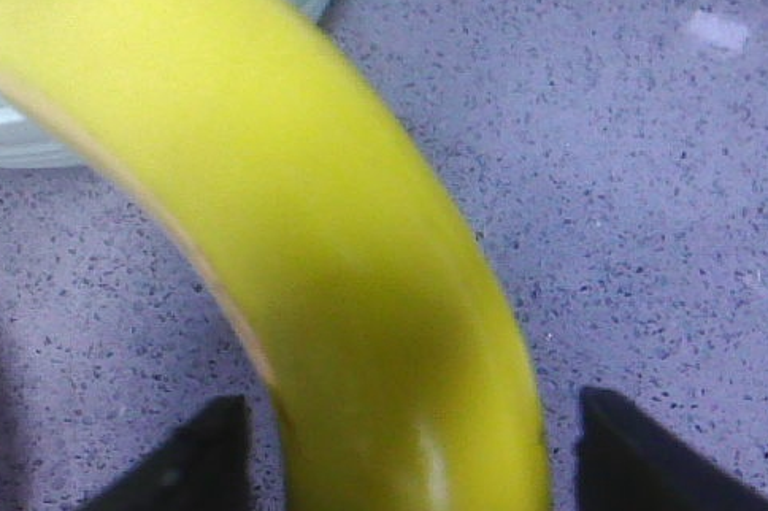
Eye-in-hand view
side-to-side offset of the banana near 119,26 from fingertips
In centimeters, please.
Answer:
left by 3.5
